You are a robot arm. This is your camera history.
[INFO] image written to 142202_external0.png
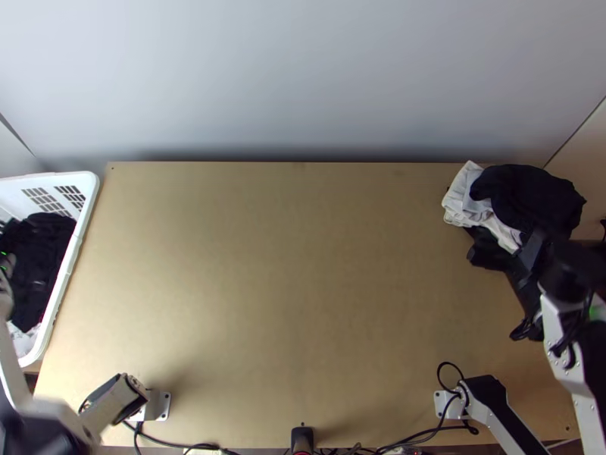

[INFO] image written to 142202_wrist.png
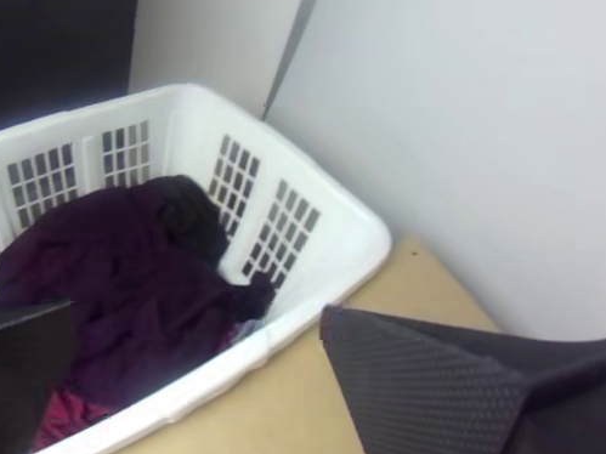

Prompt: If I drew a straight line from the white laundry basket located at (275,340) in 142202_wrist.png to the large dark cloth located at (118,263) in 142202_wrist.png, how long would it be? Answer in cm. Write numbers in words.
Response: thirty-one centimetres

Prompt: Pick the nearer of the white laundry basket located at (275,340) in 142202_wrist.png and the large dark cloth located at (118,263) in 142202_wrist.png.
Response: the white laundry basket

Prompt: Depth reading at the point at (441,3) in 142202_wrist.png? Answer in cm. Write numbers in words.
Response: fifty-two centimetres

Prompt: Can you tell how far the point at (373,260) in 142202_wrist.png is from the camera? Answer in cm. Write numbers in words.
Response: forty-six centimetres

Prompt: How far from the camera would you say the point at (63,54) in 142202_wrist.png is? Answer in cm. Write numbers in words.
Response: ninety-one centimetres

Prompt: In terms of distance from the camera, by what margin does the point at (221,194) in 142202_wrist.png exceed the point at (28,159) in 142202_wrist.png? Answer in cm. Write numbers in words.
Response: nineteen centimetres

